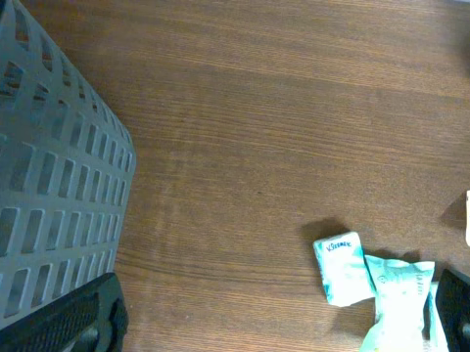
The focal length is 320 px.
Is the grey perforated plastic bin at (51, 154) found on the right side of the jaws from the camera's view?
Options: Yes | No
No
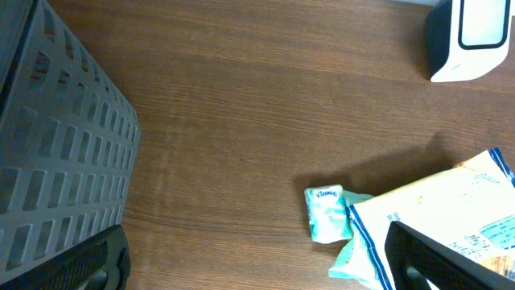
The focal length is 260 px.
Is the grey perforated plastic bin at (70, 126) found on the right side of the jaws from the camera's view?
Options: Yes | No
No
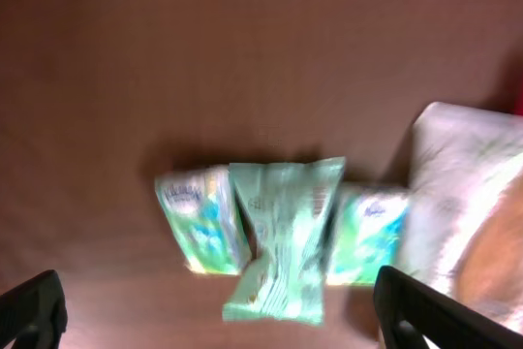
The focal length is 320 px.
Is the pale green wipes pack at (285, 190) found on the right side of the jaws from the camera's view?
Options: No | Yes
Yes
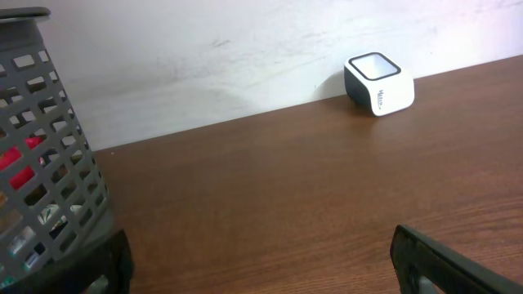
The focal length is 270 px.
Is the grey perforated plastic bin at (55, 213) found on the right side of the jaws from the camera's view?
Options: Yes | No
No
